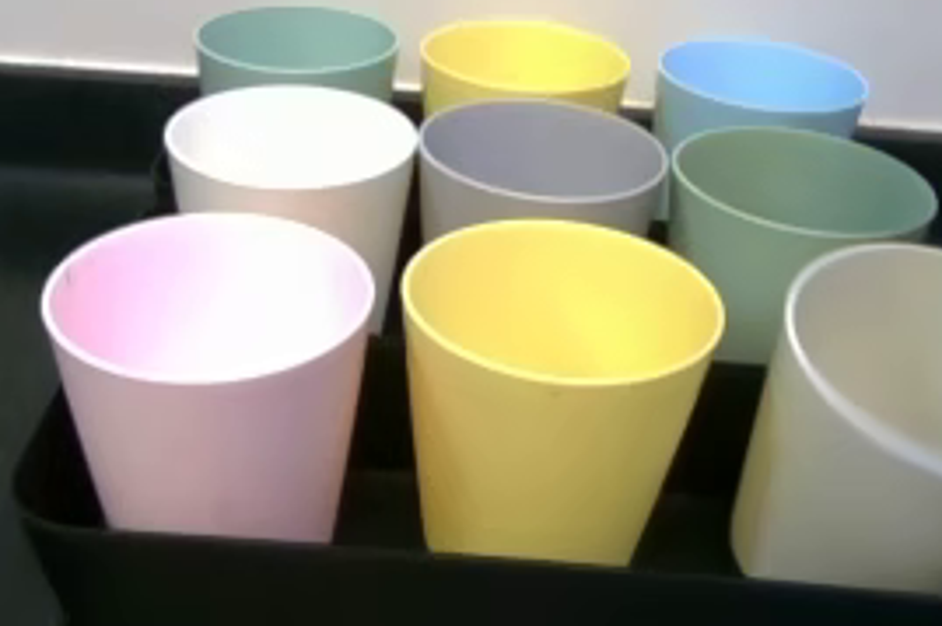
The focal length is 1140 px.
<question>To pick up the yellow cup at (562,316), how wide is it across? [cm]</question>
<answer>6.6</answer>
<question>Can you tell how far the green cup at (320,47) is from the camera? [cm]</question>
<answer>43.6</answer>
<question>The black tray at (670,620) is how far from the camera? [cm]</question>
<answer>27.3</answer>
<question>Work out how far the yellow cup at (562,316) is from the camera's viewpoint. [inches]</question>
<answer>11.8</answer>
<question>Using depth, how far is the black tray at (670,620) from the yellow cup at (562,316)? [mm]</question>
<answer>83</answer>
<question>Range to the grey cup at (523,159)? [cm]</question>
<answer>37.0</answer>
